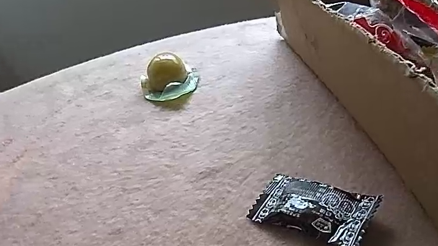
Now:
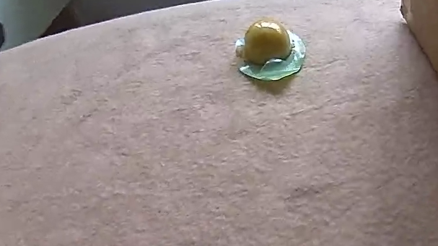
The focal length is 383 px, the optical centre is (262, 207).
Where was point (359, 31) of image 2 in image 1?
[243, 52]
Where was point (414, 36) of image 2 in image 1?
[289, 47]
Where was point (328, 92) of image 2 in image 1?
[220, 100]
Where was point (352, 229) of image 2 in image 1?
[251, 191]
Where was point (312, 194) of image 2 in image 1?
[214, 173]
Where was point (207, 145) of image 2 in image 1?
[124, 157]
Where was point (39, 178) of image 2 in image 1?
out of view
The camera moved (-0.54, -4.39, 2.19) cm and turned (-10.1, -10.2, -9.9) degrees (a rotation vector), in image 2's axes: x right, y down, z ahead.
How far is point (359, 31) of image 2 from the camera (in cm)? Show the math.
Match in image 1: (243, 52)
Lens distortion: too large to triangulate
Estimated depth ≈ 20.9 cm
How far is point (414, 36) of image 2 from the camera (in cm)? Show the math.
Match in image 1: (289, 47)
Lens distortion: too large to triangulate
Estimated depth ≈ 19.9 cm
